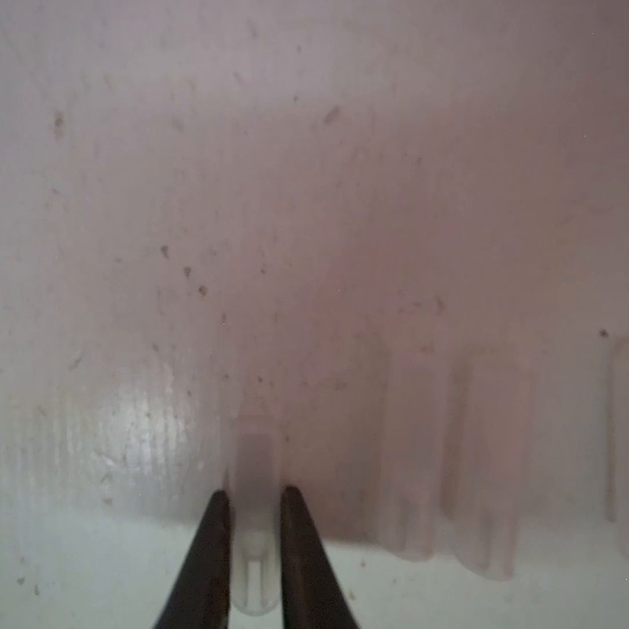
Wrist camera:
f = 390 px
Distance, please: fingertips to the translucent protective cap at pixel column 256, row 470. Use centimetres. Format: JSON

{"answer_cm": 1.0}

